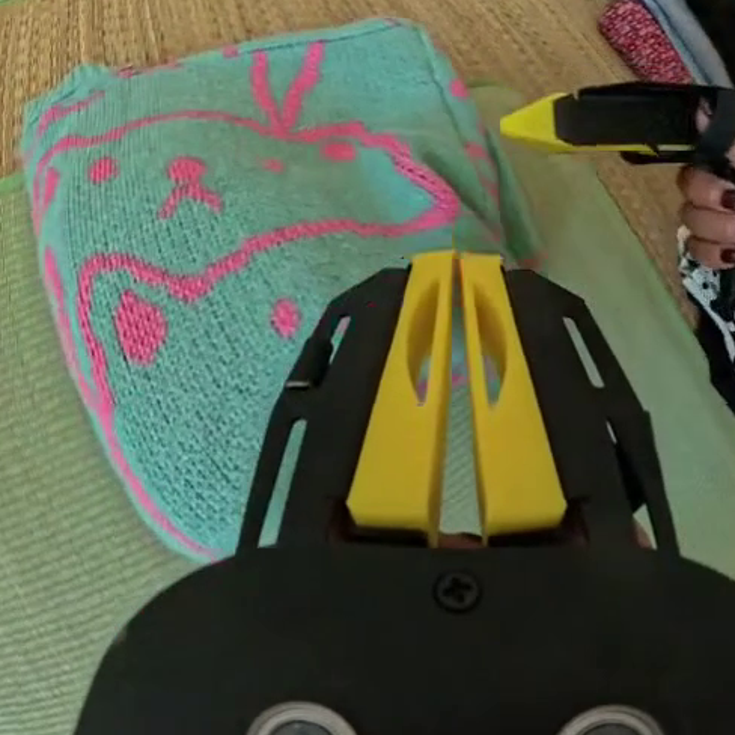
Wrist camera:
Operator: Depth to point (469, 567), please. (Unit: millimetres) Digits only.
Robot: 56
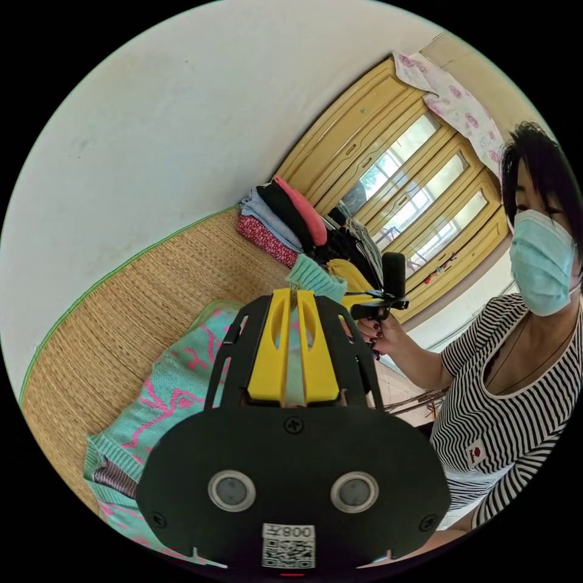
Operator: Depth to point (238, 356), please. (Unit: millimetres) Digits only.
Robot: 76
